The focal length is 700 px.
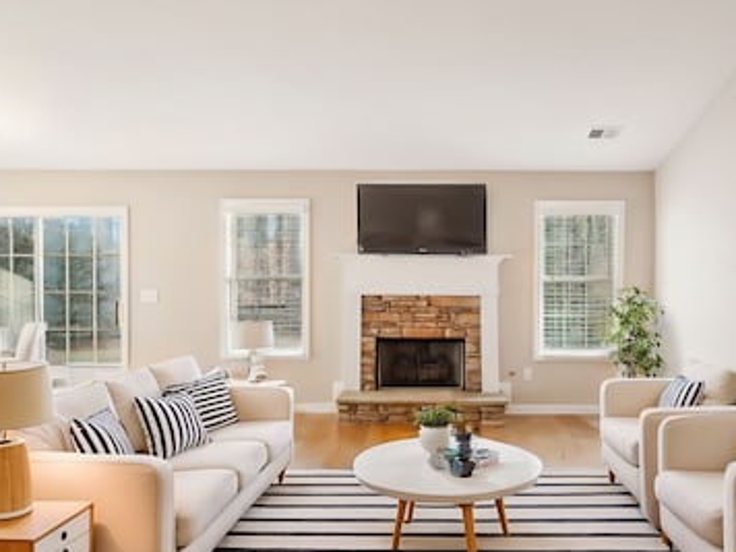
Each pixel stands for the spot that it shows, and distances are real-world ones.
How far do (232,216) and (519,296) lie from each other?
2.94 m

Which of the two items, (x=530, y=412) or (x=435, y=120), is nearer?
(x=435, y=120)

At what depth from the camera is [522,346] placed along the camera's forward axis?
6.75 m

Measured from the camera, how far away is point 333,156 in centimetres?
650

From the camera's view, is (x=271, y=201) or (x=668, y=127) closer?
(x=668, y=127)

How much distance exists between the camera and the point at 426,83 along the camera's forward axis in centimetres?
509

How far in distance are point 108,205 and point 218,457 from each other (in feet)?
13.7

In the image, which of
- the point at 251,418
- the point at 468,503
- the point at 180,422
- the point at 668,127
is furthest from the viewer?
the point at 668,127

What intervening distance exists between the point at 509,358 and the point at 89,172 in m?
4.51

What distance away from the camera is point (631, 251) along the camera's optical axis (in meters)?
6.68

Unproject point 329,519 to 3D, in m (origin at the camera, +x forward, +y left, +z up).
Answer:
(3.94, 0.21, -1.36)

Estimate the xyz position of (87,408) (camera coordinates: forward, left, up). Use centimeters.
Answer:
(343, 132, -63)

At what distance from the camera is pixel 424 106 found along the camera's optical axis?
5454 millimetres

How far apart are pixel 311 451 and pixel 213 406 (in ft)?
4.46

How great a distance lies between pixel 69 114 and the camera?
5.84 meters

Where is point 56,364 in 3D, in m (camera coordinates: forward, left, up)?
(7.25, 3.08, -0.89)

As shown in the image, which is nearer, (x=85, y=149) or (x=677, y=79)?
(x=677, y=79)

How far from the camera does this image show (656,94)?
16.6ft

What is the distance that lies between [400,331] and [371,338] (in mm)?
286

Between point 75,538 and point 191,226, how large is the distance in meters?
4.66

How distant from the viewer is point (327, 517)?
3.97 meters

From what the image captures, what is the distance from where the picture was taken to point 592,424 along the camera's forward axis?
20.4 ft

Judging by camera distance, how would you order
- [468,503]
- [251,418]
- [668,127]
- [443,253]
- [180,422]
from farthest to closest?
[443,253], [668,127], [251,418], [180,422], [468,503]
